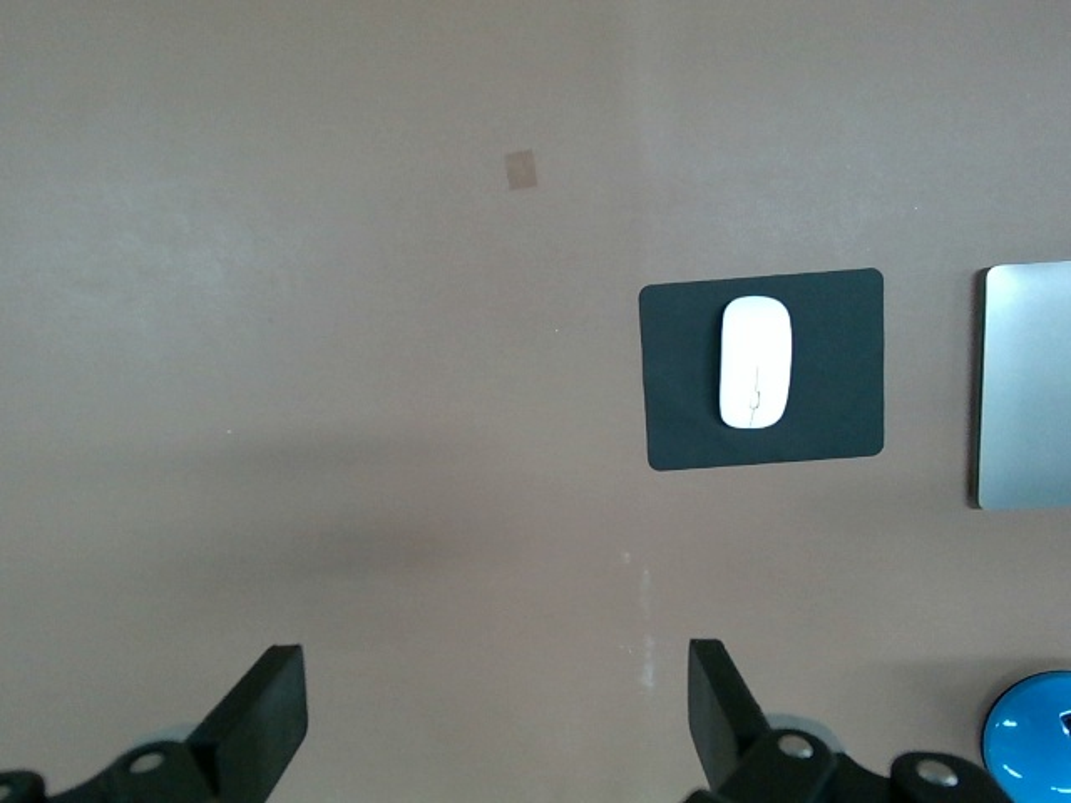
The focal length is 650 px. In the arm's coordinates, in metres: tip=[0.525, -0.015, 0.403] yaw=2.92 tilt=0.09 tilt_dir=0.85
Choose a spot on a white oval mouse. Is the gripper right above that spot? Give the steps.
White oval mouse: pixel (753, 362)
Spot straight below the gripper: (548, 403)
Error right in the picture ≈ 0.174 m
Error up in the picture ≈ 0.034 m
Picture right, in the arm's axes = (cos(yaw), sin(yaw)) = (cos(2.92), sin(2.92)) = (-0.976, 0.220)
Picture up, in the arm's axes = (-sin(yaw), cos(yaw)) = (-0.220, -0.976)
Move = error right × picture right + error up × picture up = 0.174 × (-0.976, 0.220) + 0.034 × (-0.220, -0.976) = (-0.177, 0.005) m
Target = tip + move = (0.525, -0.015) + (-0.177, 0.005) = (0.348, -0.010) m
Distance to move = √((-0.177)² + 0.005²) = 0.177 m
Lined up (within 0.02 m)? 0.177 ≥ 0.02, so no
